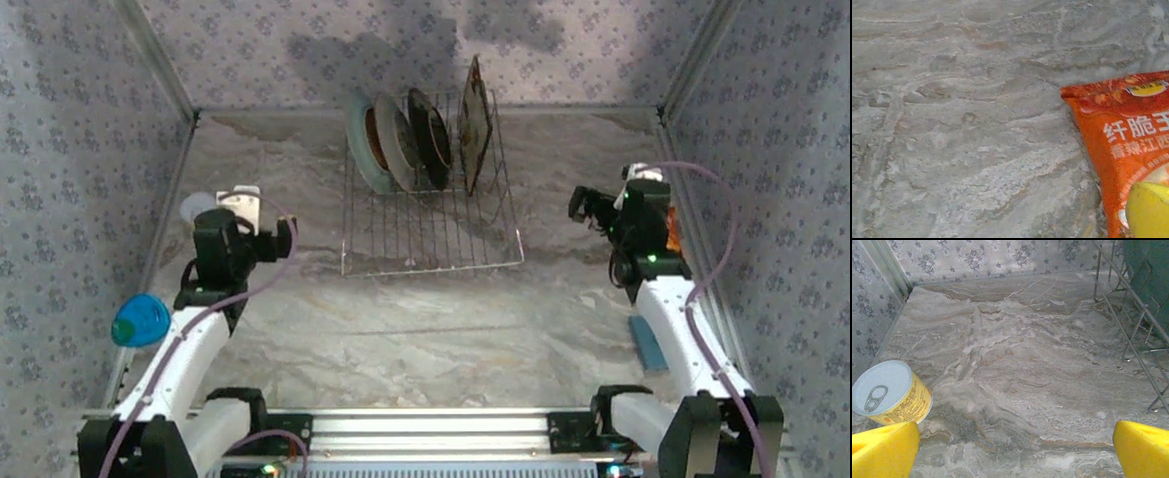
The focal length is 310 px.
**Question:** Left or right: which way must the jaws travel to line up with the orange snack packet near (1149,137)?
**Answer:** right

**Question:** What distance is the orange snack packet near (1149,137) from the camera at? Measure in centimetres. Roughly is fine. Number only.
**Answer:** 23

